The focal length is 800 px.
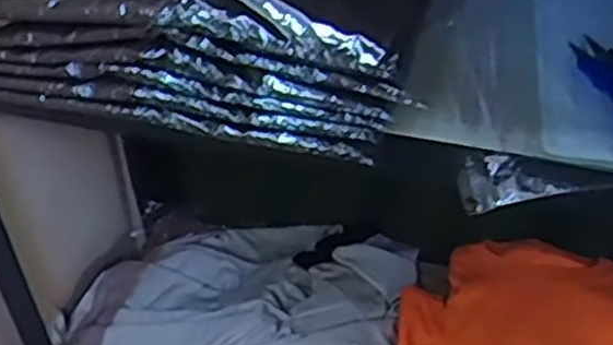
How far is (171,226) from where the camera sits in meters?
1.085

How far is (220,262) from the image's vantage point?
1014 millimetres

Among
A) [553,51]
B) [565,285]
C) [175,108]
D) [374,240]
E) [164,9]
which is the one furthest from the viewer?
[374,240]

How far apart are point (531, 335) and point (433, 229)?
0.864 feet

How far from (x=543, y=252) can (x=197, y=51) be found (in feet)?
1.881

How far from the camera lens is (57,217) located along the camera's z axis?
1060mm

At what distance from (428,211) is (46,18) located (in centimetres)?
67.1

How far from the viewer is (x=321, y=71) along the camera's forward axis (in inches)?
17.03

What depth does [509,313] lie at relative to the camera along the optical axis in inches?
33.27

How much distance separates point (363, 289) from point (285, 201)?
0.176 m

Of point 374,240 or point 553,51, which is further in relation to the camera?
point 374,240

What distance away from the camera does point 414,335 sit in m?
0.910

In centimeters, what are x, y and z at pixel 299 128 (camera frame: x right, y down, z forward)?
(-0.4, -2.6, 46.7)

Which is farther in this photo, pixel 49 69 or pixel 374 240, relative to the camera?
pixel 374 240

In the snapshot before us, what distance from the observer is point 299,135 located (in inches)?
18.46

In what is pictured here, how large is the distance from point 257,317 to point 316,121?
18.75 inches

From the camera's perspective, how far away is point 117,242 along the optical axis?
1.084m

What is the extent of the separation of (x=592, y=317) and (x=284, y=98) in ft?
1.676

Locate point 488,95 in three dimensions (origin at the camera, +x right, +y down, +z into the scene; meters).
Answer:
(0.111, -0.047, 0.489)

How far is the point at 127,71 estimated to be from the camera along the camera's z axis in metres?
0.471

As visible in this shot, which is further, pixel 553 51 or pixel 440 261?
pixel 440 261

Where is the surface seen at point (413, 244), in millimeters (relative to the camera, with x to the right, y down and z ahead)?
(144, 96, 1075)

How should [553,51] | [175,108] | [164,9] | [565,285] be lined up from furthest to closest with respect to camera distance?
[565,285] > [553,51] > [175,108] > [164,9]
